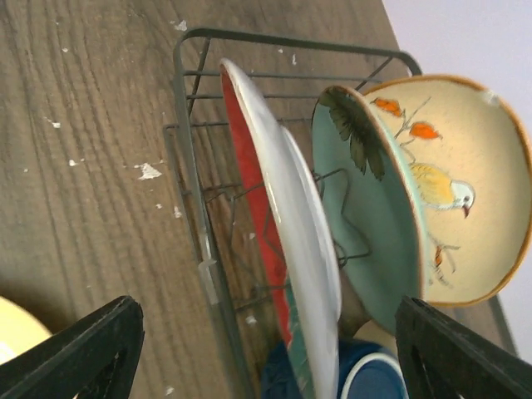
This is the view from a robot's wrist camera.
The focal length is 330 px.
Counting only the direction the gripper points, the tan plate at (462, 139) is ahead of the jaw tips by 17.4 cm.
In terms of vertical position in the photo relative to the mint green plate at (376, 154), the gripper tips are further down.
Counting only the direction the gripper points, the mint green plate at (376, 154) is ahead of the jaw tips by 13.9 cm.
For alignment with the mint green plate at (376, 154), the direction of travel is right.
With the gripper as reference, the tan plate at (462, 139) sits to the right.
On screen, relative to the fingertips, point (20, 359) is lower.
